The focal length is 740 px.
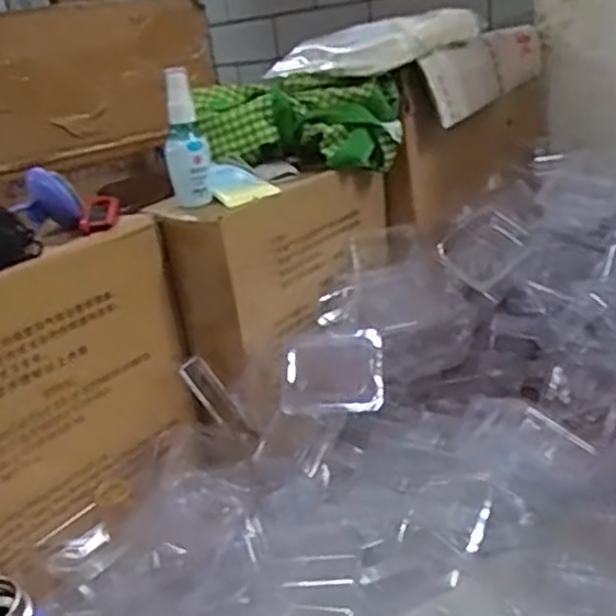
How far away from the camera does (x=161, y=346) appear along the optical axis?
2.253 feet

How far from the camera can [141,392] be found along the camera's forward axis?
2.203ft

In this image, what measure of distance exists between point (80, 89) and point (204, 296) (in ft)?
1.167

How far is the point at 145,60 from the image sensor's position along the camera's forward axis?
92.8 centimetres

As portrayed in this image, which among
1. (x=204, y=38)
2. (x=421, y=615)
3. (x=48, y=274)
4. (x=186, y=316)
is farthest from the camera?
(x=204, y=38)

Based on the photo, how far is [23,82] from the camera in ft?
2.624

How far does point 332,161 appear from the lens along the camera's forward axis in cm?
77.7

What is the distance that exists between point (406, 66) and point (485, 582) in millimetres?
531

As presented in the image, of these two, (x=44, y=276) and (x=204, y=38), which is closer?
(x=44, y=276)

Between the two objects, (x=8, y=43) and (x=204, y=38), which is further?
(x=204, y=38)

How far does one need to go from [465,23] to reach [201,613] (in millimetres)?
685

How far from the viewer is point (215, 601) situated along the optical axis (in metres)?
0.534

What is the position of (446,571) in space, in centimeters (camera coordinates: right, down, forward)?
(10.9, 20.6, 57.7)

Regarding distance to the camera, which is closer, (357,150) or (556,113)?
(357,150)

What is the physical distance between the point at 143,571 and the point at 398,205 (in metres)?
0.490

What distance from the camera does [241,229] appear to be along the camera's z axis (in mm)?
668

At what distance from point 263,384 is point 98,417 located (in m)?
0.152

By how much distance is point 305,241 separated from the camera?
75.2 cm

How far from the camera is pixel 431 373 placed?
746 millimetres

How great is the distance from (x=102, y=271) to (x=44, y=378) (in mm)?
103

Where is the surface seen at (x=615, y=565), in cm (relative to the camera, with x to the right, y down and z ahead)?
(23.7, 19.8, 57.0)

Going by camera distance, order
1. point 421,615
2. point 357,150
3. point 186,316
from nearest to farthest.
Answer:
point 421,615, point 186,316, point 357,150

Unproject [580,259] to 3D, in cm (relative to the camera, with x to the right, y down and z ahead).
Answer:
(28.7, -5.1, 79.1)
